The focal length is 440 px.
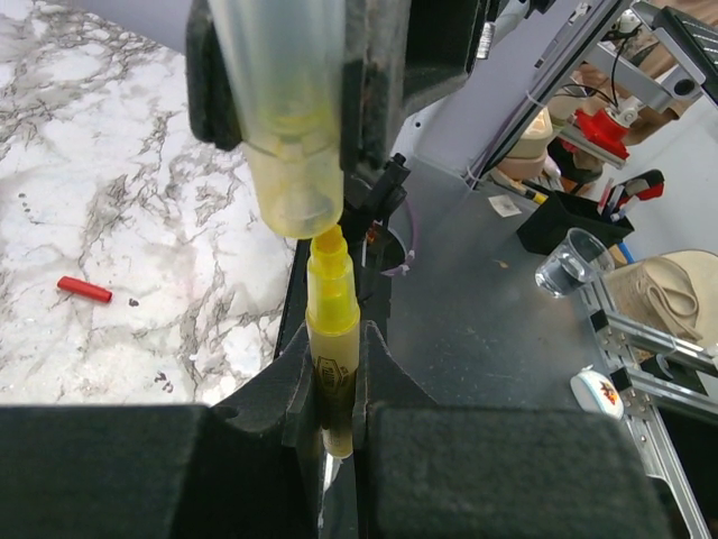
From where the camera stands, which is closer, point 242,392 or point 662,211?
point 242,392

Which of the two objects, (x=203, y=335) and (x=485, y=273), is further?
(x=485, y=273)

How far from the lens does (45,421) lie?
0.03 meters

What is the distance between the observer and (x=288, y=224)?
6.1cm

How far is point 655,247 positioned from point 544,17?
225.9 cm

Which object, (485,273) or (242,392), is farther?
(485,273)

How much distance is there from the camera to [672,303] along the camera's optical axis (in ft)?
4.00

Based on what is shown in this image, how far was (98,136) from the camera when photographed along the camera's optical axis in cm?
50.5

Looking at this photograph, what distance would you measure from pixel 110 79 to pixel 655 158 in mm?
2877

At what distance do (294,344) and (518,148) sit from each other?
0.78 metres

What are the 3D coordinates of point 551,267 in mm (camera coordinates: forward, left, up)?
(713, -307, 12)

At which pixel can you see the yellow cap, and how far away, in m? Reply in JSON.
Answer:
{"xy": [286, 135], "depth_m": 0.049}

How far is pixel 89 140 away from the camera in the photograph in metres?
0.50

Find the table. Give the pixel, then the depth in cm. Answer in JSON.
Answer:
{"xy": [111, 170], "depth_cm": 48.6}

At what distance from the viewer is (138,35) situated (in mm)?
658

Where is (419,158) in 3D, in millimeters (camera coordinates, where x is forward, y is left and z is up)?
(803, -103, 212)

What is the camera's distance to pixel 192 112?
4.7cm

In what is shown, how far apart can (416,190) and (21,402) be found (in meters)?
0.59

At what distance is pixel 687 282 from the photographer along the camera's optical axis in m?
1.25

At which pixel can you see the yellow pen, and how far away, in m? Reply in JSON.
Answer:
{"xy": [332, 309], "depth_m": 0.084}
